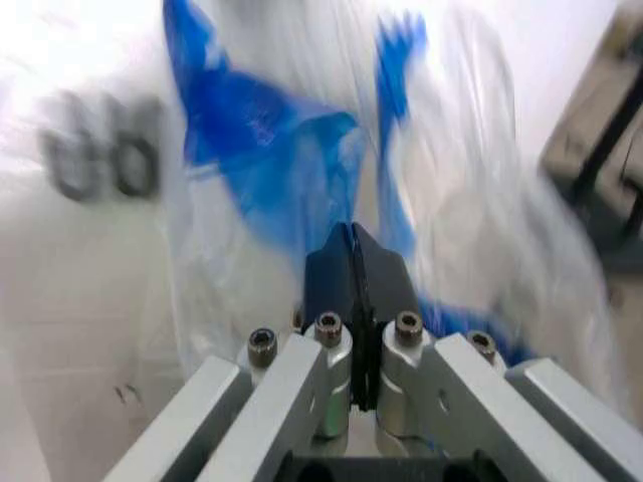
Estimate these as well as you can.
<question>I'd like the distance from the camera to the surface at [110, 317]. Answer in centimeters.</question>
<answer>21.3 centimeters or so.</answer>
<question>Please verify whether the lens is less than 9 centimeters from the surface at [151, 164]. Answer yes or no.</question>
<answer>No</answer>
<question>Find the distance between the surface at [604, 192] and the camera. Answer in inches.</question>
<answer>Maybe 44.9 inches.</answer>
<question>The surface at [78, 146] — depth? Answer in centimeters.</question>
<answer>It's 16.8 centimeters away.</answer>
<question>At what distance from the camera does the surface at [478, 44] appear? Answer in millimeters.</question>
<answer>Looks like 345 millimeters.</answer>
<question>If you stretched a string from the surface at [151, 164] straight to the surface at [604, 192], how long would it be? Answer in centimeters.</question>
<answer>About 145.5 centimeters, straight-line.</answer>
